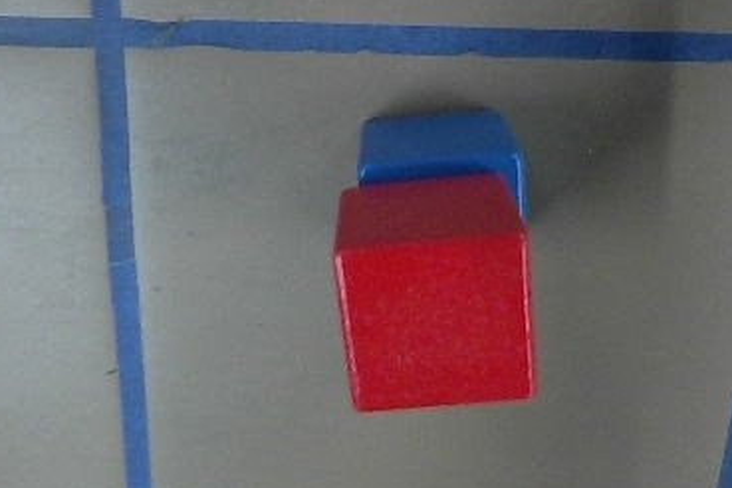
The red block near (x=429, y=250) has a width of 48 mm.
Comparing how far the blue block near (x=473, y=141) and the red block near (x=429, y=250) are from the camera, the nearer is the red block.
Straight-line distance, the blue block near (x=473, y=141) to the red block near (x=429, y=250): 63 mm.
